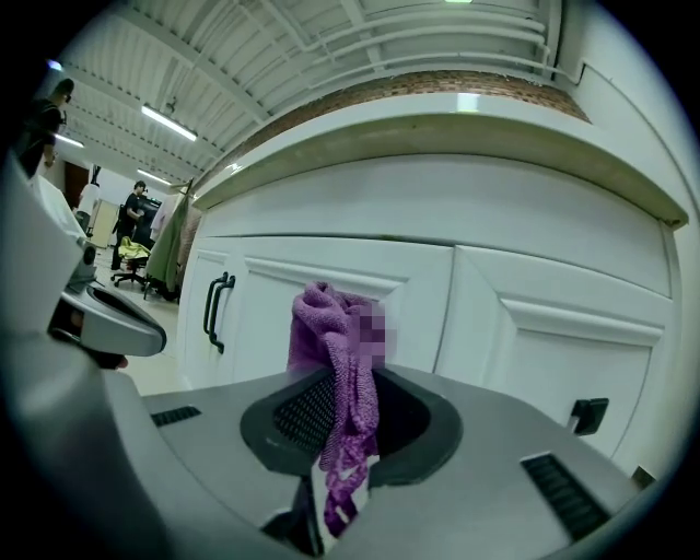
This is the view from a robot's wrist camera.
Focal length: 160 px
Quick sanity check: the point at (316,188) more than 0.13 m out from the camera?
Yes
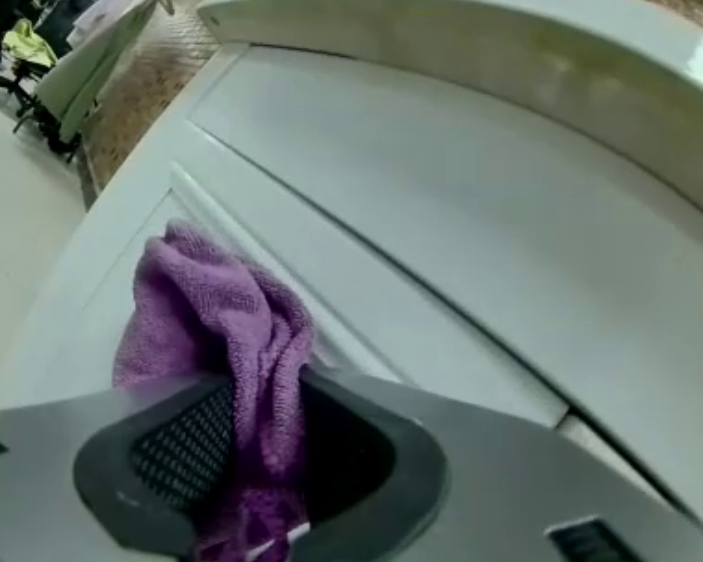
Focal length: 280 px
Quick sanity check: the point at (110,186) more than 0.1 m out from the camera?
Yes
